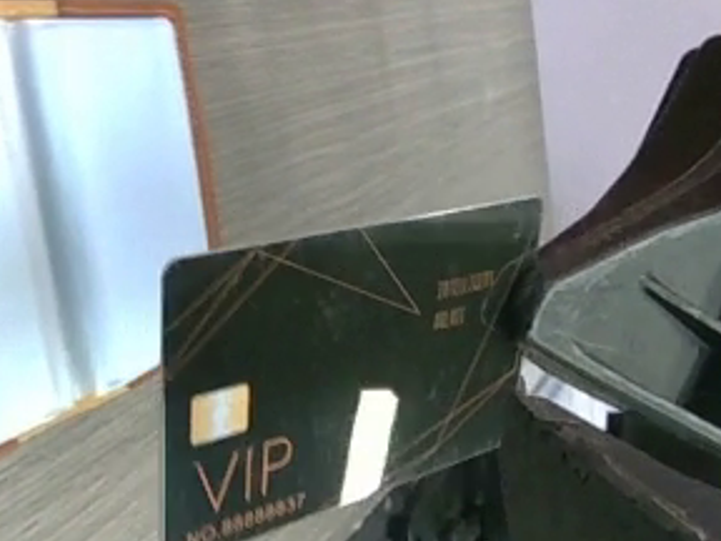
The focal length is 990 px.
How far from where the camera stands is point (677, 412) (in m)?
0.225

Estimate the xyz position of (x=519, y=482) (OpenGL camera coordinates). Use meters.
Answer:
(0.022, -0.029, -0.138)

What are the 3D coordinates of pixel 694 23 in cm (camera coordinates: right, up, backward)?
(22.4, 16.6, -69.2)

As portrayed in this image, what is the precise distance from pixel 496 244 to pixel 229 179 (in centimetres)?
15.7

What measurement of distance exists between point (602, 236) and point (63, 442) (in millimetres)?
141

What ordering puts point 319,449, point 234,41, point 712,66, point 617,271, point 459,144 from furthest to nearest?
point 459,144
point 234,41
point 712,66
point 617,271
point 319,449

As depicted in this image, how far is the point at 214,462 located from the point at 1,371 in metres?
0.081

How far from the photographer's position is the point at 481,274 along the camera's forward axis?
0.614 feet

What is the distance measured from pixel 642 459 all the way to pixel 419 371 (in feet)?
0.238

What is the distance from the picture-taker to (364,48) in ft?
1.417

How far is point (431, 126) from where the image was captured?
0.509 metres

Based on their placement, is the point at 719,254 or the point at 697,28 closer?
the point at 719,254

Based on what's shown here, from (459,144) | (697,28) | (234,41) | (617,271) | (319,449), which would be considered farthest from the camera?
(697,28)

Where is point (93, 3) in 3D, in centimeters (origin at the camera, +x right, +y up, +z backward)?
(-7.3, 7.2, -26.3)

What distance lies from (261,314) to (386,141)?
30.5 centimetres

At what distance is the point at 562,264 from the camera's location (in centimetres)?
20.0

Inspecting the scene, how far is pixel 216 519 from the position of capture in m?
0.160

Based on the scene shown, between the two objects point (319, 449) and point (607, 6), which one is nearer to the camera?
point (319, 449)

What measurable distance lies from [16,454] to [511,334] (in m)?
0.122

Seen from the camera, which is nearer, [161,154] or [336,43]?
[161,154]

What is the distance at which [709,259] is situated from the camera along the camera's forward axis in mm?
230

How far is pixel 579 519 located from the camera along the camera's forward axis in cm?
11.4

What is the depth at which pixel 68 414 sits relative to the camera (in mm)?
237
